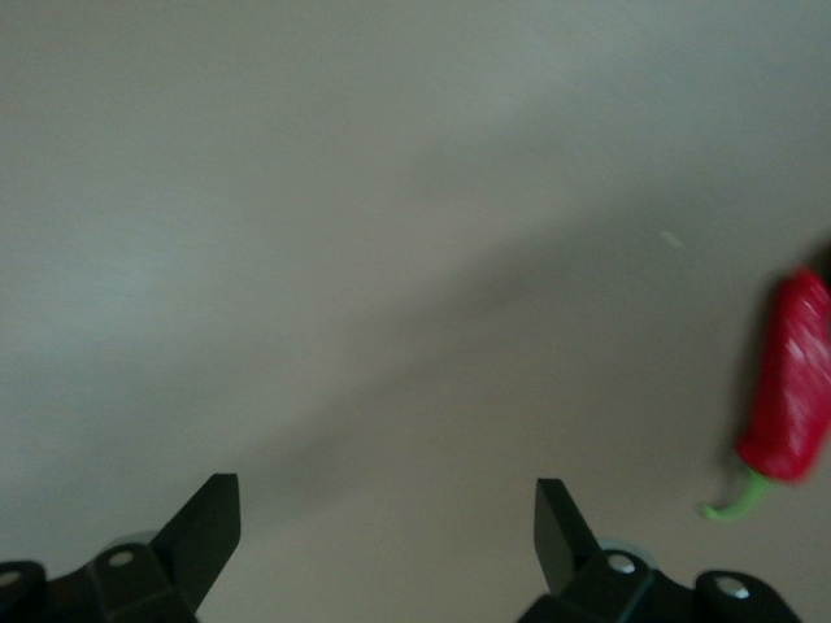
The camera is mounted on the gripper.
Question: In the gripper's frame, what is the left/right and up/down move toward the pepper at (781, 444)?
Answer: right 9.3 in, down 1.2 in

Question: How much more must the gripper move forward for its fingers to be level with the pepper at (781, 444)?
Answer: 5.7 in

